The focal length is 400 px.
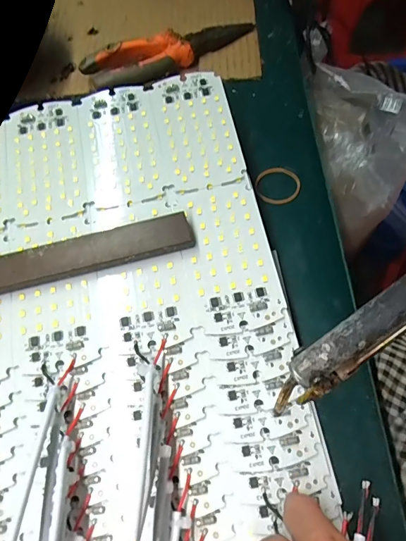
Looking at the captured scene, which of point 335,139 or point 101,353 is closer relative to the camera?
point 101,353

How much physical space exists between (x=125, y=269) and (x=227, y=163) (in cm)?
9.1

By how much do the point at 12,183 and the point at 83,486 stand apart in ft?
0.596

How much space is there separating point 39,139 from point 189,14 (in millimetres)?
220

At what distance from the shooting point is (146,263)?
22.8 cm

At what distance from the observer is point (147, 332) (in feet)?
0.703

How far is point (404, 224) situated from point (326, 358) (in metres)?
0.418

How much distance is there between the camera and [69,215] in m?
0.243

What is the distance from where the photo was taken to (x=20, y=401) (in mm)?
209

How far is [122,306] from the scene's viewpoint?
22.0 cm

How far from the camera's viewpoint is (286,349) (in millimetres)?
210

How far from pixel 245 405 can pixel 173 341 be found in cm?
5.0

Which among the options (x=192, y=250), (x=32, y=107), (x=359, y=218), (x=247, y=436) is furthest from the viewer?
(x=359, y=218)

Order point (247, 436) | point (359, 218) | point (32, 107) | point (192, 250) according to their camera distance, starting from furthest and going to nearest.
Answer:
point (359, 218)
point (32, 107)
point (192, 250)
point (247, 436)

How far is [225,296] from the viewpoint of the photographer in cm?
21.8

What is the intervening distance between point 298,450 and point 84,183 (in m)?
0.195

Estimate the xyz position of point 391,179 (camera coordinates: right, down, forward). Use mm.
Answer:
(234, -112, 494)

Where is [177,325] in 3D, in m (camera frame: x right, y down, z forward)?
(-0.013, 0.029, 0.214)

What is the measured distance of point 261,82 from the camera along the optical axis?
334 millimetres

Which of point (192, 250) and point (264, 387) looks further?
point (192, 250)

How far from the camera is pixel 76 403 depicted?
8.14 inches

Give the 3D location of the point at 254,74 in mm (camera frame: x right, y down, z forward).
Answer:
(43, -164, 333)
